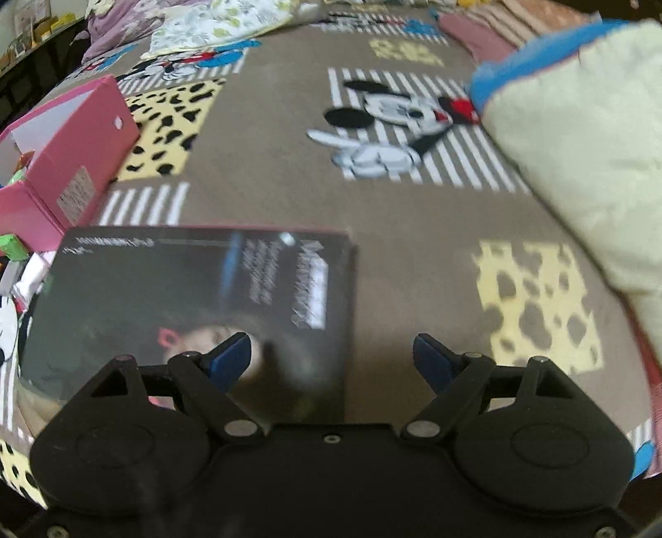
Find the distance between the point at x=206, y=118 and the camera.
Close to 36.1 centimetres.
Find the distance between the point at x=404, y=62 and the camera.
Close to 48.5 centimetres.
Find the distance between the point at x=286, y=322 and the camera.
Close to 18.8 centimetres.
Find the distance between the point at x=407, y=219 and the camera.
Close to 27.3 centimetres.
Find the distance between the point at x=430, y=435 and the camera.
Close to 5.3 centimetres.
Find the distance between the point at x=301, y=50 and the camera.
Close to 50.8 centimetres.
